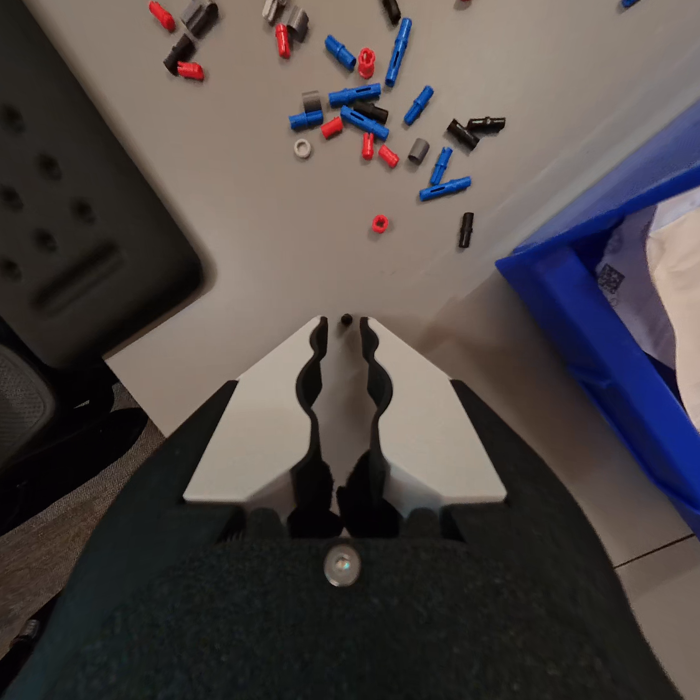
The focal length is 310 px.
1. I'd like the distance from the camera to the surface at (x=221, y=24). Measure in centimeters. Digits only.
14.0
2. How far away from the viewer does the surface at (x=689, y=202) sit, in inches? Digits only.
3.8
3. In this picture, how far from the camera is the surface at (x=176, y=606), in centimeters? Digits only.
4.5
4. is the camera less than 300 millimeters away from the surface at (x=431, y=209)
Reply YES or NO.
YES.
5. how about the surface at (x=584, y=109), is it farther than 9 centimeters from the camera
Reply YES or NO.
YES.
